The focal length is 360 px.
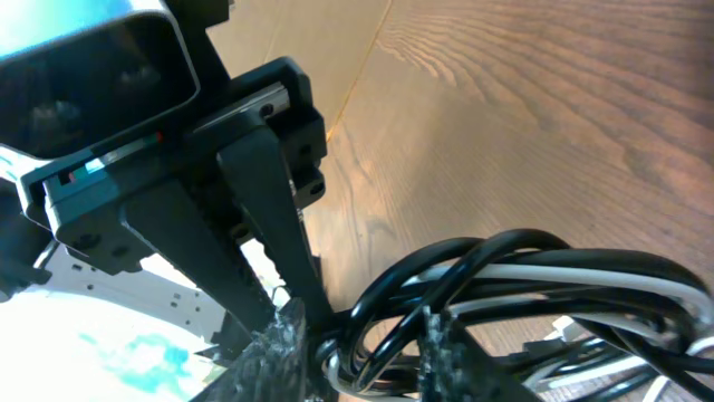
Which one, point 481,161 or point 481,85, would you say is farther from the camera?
point 481,85

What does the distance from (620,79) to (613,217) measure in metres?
0.091

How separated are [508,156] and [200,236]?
262mm

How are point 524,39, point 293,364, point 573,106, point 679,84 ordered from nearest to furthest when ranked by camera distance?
point 293,364 → point 679,84 → point 573,106 → point 524,39

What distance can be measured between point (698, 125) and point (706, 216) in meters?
0.048

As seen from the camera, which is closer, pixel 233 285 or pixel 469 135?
pixel 233 285

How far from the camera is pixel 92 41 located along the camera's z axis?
6.5cm

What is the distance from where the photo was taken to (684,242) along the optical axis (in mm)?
167

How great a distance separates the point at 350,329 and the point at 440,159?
321mm

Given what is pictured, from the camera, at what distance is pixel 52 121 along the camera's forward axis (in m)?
0.079

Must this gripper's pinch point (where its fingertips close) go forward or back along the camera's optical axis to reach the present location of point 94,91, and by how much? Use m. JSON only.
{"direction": "back", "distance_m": 0.018}

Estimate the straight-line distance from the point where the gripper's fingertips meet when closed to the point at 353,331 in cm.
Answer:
1.0

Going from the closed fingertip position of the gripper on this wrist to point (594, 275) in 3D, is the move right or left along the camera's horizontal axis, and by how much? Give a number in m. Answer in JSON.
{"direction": "right", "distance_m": 0.065}

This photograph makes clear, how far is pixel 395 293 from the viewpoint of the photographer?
10.6 cm

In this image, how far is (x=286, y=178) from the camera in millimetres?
114

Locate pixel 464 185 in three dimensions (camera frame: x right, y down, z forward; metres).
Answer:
(0.105, -0.013, 0.341)

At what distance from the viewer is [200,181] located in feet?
0.386

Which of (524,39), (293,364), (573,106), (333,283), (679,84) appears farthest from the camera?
(333,283)

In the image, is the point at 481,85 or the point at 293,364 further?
the point at 481,85

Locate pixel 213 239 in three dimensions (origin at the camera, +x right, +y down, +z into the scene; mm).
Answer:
(-42, 12, 107)

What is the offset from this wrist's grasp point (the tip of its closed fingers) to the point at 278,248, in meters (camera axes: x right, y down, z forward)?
(-0.023, -0.020, 0.015)

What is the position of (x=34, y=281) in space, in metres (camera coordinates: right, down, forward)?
(-0.299, 0.077, 0.335)

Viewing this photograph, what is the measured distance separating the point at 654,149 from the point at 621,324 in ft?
0.438

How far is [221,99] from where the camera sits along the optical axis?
12.8 cm

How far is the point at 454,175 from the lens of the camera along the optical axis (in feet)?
1.191

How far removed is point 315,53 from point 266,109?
2.625 feet

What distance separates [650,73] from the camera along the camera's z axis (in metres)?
0.209
